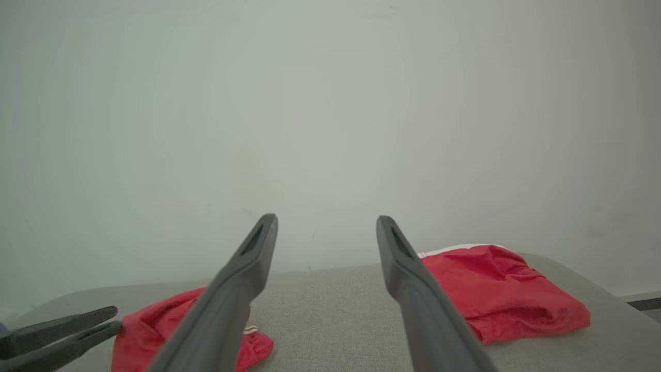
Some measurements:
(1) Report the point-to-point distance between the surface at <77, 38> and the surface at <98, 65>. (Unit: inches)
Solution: roughly 3.3 in
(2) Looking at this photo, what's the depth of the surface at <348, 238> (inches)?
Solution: roughly 25.5 in
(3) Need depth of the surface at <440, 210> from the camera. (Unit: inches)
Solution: roughly 24.1 in
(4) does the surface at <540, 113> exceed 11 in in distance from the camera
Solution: yes
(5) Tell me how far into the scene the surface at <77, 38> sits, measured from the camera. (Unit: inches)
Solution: roughly 23.3 in
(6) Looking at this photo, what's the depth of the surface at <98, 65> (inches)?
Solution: roughly 23.8 in
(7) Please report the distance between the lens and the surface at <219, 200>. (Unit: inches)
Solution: roughly 25.7 in
